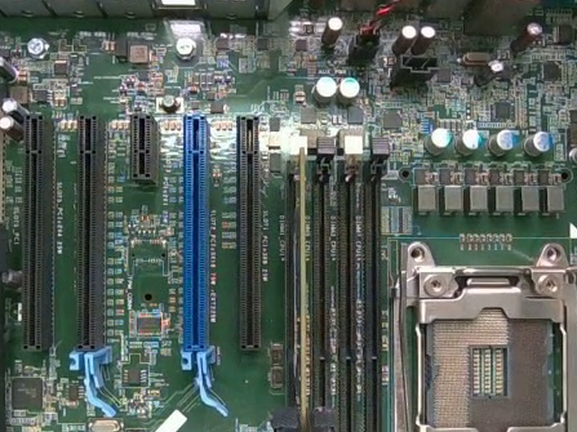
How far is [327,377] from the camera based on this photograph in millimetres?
196

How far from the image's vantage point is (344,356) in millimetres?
197

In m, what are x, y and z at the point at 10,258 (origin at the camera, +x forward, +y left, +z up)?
(0.195, 0.109, -0.017)

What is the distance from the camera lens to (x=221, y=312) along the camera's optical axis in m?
0.20

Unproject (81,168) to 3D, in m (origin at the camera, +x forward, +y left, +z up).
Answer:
(0.198, 0.081, 0.019)

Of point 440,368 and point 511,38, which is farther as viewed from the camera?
point 511,38

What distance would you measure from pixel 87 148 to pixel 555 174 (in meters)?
0.19

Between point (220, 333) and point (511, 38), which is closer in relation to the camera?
point (220, 333)

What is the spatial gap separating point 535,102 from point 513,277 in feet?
0.24

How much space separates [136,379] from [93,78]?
121 millimetres

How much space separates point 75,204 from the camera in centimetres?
19.9

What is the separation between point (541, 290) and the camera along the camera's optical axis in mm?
203

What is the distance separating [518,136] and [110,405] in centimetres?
19.7

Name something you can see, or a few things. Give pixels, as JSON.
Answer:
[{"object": "ram", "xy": [300, 277]}]

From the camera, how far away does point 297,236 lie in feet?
0.66

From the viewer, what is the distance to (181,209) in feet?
0.66

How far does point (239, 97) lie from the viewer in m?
0.21
